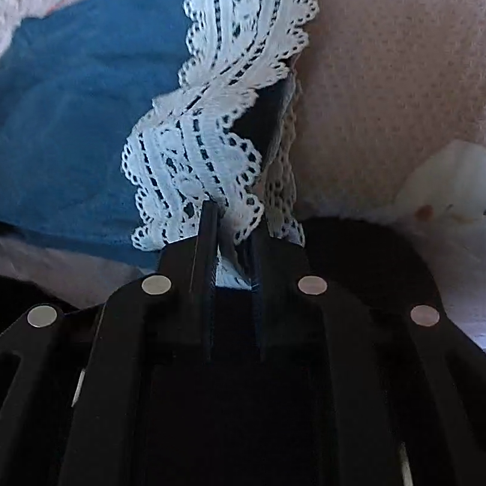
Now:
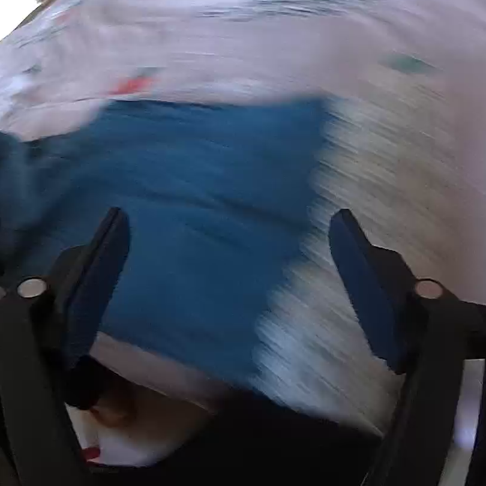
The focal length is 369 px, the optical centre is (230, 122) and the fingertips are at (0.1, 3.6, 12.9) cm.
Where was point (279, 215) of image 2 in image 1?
[152, 52]
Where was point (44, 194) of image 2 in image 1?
out of view
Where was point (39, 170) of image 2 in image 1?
out of view
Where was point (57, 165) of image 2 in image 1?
out of view
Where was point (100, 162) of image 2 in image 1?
[3, 72]
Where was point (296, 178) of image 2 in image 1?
[174, 17]
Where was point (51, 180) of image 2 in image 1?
out of view
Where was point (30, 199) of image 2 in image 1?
out of view
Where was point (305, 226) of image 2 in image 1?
[181, 57]
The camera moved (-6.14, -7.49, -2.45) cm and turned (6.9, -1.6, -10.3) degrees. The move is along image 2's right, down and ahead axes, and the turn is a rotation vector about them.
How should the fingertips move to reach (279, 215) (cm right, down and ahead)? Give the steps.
Same point in image 1: (152, 52)
Lens distortion: small
With the camera's turn undone = (152, 52) rotated by (-6.9, 1.6, 10.3) degrees = (173, 86)
Shift in y = 86 - 215 = -129 px
Pixels from centre = 86 - 122 = -36 px
Depth = (focal length × move down - pixels from centre × move ahead) / shift = (369 × (-7.49) - (-36) × (-2.45)) / (-129) = (-2763.81 - 88.2) / (-129) = -2852.01 / (-129) = 22.1 cm
Right of the camera = (x - centre x) × depth / focal length = (279 - 230) × 22.1 / 369 = 2.9 cm
Down from the camera = (y - centre y) × depth / focal length = (215 - 122) × 22.1 / 369 = 5.6 cm
Offset = (right, down, depth) - fingertips = (2.9, 5.6, 22.1) - (0.1, 3.6, 12.9) = (2.8, 2.0, 9.2) cm
Between the fingers? no
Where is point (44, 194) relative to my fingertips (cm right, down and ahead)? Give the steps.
Same point in image 1: out of view, so can't triangulate
Depth by eye ≈ 30.2 cm
Right of the camera ≈ -16.9 cm
Down from the camera ≈ 6.6 cm
Offset = (right, down, depth) - fingertips = (-16.9, 6.6, 30.2) - (0.1, 3.6, 12.9) = (-17.0, 3.0, 17.3) cm
Between the fingers? no
